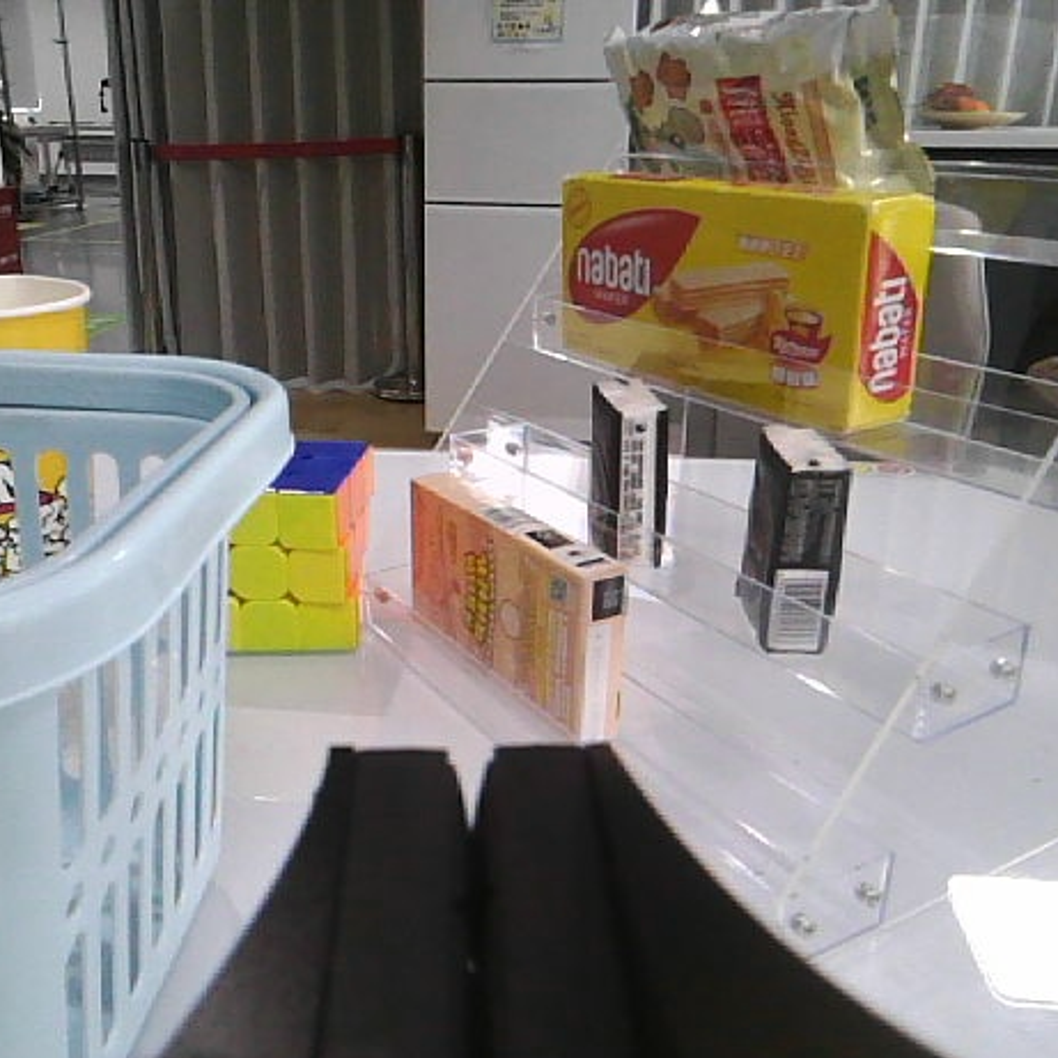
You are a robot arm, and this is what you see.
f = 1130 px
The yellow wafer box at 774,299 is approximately 9.0 cm in width.
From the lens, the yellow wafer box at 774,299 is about 46.9 cm away.
